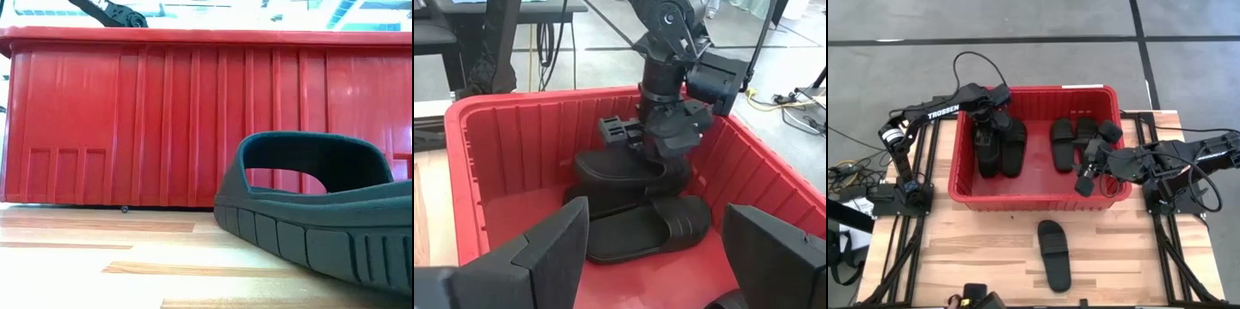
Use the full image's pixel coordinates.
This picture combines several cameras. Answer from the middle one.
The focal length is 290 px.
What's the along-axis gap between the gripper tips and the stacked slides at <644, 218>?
0.366 m
